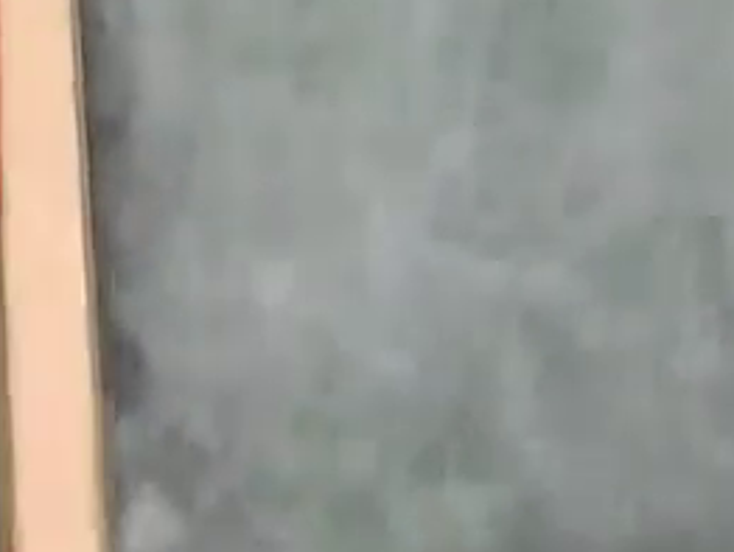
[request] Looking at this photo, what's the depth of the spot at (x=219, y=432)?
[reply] Close to 16.0 centimeters.
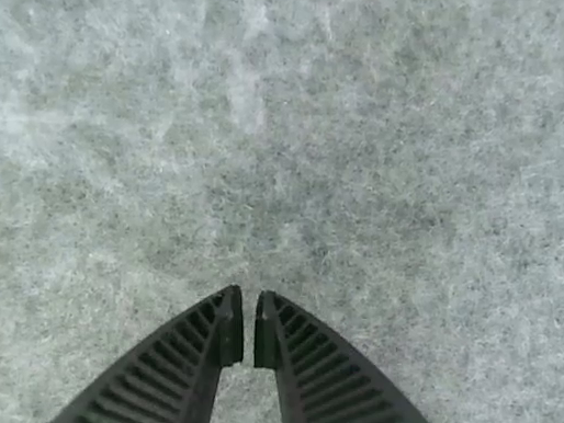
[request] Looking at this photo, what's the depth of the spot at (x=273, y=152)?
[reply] Close to 15.8 centimeters.
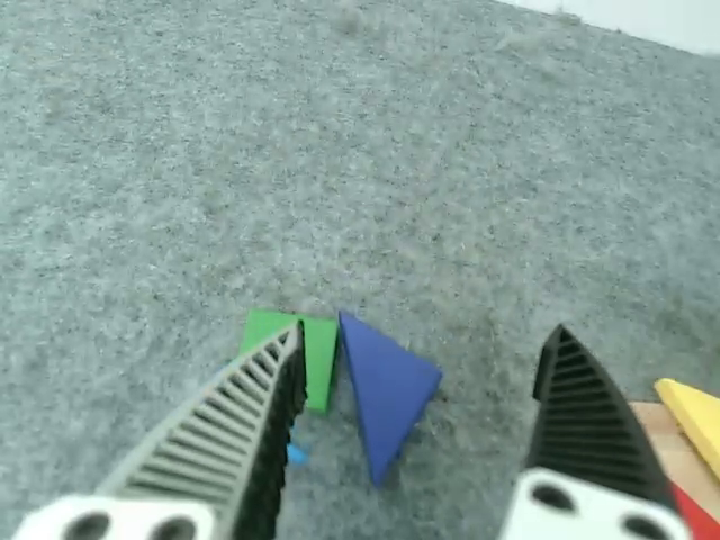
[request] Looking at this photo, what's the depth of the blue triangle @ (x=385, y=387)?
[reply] Close to 19.1 centimeters.
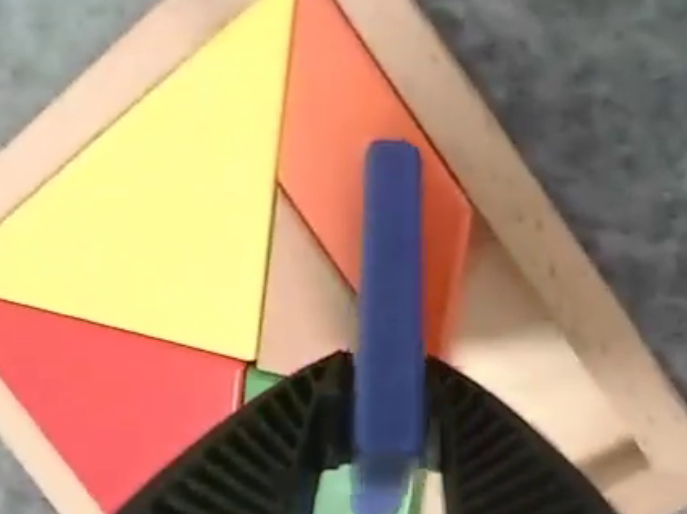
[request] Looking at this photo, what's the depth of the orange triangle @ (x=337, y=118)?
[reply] Close to 12.2 centimeters.
